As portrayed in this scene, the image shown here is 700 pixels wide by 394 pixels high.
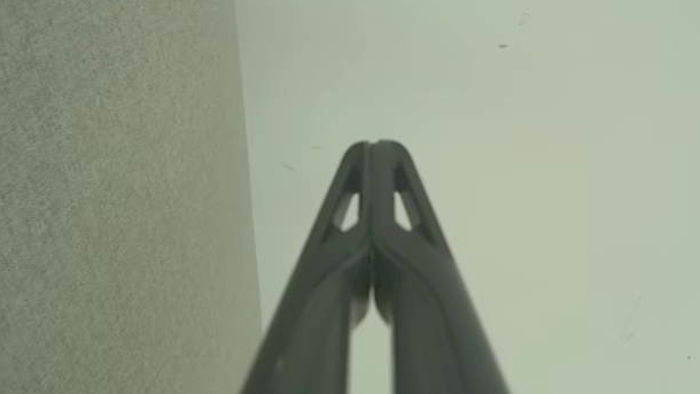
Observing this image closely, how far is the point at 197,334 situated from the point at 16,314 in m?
0.166

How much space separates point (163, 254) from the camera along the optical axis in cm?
25.8

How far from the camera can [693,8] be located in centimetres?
51.1

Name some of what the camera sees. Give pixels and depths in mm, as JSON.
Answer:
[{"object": "wall", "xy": [665, 46], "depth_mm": 537}]

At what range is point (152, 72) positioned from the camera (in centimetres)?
21.7

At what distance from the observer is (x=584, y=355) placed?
79.3 centimetres

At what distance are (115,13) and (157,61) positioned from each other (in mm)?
38

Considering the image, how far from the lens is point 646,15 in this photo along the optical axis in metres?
0.521

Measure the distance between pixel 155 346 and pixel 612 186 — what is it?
1.805ft

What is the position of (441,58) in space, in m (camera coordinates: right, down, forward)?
(0.096, -0.147, 0.580)

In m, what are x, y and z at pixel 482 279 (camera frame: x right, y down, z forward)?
(0.174, 0.106, 0.762)

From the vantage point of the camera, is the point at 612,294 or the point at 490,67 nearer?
the point at 490,67

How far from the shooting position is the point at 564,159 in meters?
0.634

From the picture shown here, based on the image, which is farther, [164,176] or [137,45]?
[164,176]

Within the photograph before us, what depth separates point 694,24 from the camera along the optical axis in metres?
0.520

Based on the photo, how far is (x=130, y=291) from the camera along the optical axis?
23.2cm

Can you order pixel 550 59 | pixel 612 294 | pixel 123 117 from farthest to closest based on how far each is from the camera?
pixel 612 294, pixel 550 59, pixel 123 117

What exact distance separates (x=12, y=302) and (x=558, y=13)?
0.522 metres
